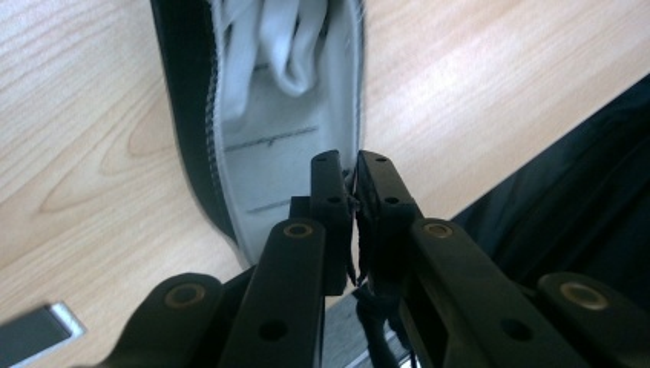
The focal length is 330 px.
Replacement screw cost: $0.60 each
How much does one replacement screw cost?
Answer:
$0.60
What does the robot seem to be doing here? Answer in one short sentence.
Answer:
The gripper seems to be handling the edge of an open, pale-lined item on a table.
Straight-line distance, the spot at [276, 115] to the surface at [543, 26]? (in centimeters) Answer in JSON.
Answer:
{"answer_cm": 15.2}
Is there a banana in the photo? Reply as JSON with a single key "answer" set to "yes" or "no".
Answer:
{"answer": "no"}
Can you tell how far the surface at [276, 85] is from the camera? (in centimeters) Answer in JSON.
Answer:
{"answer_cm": 14.8}
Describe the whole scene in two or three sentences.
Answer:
A black two-jawed gripper reaches over a light wood-grain surface toward an open item with a dark outside and a pale, stitched lining. Some soft white material lies inside it. Dark fabric shows on the right, and part of a dark object with a light edge is at the lower left.
